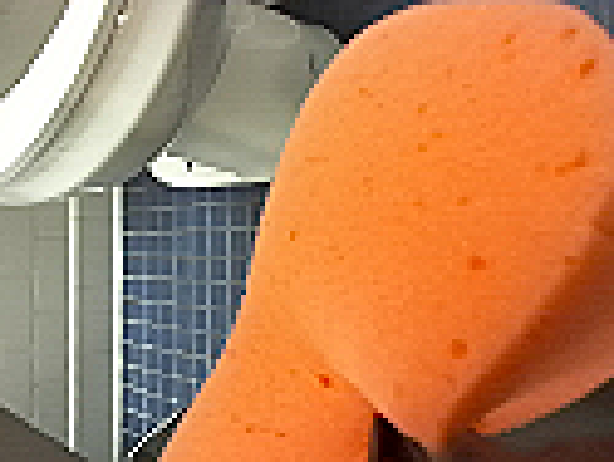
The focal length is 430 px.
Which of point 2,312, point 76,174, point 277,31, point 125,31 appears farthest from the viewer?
point 2,312

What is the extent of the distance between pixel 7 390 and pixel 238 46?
2.644 ft

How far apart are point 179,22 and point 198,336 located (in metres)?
0.665

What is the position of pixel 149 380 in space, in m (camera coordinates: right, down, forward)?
(-0.348, 0.334, 0.972)

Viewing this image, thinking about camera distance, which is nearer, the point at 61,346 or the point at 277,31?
the point at 277,31

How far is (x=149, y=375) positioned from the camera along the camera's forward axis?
0.972 m

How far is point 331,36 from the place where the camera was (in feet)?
2.243

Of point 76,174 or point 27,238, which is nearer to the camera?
point 76,174

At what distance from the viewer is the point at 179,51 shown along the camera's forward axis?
14.43 inches

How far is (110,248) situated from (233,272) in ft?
1.205

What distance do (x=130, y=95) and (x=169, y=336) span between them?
2.207ft

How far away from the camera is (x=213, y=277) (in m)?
0.855

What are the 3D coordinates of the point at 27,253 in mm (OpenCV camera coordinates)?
(-564, 45, 898)

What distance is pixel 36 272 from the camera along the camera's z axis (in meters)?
0.909

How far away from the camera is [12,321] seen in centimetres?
87.7

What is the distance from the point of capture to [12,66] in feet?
1.837

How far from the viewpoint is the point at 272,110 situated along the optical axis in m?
0.605

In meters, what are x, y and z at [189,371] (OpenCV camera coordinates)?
(-0.242, 0.290, 0.900)

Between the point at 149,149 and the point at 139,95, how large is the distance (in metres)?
0.088

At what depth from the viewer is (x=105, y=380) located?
1005mm

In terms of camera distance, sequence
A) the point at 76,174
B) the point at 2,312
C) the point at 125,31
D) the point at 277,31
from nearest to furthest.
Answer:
the point at 125,31, the point at 76,174, the point at 277,31, the point at 2,312

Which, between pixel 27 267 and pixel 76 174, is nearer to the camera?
pixel 76 174

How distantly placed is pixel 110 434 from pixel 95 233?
46.7 cm
